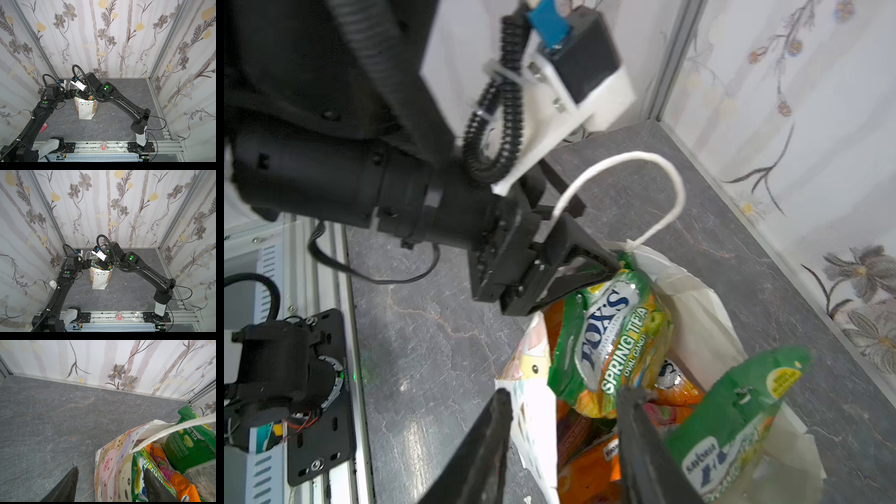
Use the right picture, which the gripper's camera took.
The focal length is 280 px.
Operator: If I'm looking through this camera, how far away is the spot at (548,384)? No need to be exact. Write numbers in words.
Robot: Eighteen centimetres.
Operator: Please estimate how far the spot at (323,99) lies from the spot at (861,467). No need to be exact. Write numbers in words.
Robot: Sixty-six centimetres.
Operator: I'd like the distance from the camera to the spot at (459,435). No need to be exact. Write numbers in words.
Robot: Thirty-nine centimetres.
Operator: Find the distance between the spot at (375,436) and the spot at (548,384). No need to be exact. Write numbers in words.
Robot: Thirty-five centimetres.
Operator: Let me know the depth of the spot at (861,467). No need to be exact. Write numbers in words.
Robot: Forty centimetres.
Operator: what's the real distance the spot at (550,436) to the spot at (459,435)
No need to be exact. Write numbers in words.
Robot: Twenty-nine centimetres.
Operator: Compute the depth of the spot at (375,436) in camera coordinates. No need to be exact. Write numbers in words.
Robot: Thirty-nine centimetres.
